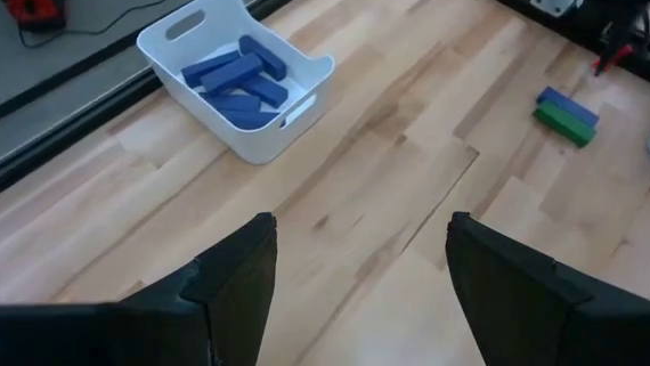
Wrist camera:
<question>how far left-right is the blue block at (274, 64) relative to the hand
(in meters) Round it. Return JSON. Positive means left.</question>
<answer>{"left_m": 0.08}</answer>
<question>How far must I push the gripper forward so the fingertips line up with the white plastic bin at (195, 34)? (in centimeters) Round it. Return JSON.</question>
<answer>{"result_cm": 39}</answer>
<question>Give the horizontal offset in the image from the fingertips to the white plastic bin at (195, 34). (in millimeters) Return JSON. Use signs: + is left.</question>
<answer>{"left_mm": 179}</answer>
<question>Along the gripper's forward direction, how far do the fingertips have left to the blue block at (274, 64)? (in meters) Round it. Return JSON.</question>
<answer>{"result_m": 0.38}</answer>
